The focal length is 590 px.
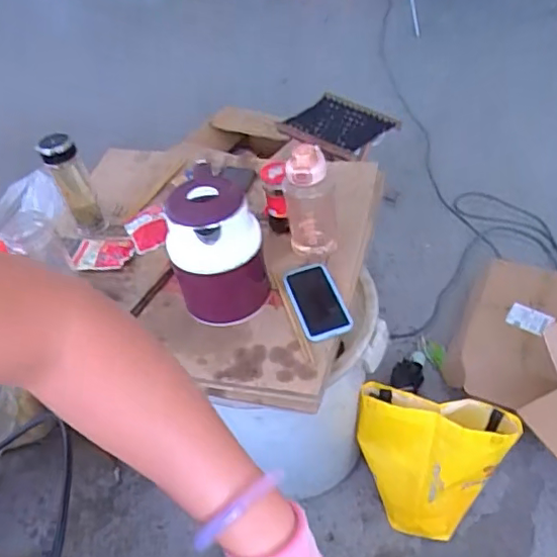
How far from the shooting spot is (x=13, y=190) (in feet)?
5.501

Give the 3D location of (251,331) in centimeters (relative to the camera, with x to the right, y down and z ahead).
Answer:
(-4.7, 9.2, 102.7)

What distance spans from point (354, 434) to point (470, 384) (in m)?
0.370

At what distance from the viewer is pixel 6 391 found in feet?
4.525

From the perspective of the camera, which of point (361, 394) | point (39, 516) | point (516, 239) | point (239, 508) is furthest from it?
point (516, 239)

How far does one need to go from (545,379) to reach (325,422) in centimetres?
59.7

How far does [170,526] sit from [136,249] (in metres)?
0.617

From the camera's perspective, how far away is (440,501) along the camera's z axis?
1.140 m

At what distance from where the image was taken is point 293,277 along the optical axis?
3.560 ft

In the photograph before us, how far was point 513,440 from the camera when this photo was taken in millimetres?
1036

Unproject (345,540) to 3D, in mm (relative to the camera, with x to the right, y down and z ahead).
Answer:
(140, 545, 1217)

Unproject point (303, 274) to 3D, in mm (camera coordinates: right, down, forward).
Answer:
(48, -7, 1093)

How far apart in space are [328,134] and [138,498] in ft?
3.989

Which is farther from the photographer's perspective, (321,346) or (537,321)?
(537,321)

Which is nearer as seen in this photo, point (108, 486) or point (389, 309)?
point (108, 486)

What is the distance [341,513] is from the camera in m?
1.252

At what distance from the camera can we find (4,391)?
1377 millimetres

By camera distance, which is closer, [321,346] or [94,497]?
[321,346]

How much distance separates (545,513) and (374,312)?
59.3 cm

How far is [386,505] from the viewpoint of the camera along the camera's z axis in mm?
1198

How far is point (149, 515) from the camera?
4.377ft

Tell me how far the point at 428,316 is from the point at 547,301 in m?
0.335

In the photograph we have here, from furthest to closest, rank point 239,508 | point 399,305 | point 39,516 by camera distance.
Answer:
point 399,305
point 39,516
point 239,508
